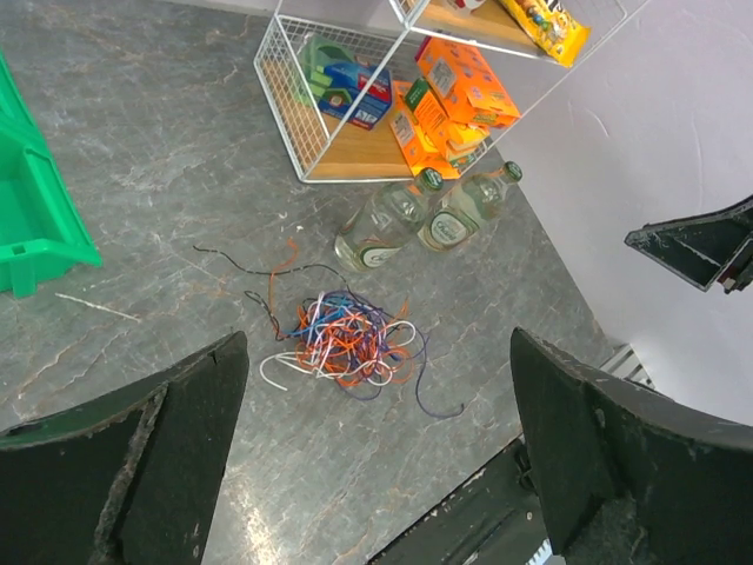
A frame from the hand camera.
The gap between the jaw tips and the green divided bin at (48, 212) is about 358 millimeters.
The forward distance from the fingertips along the approach axis to the bottle at (395, 211) is 285 millimeters.
Relative to my fingers, the bottle at (395, 211) is on my right.
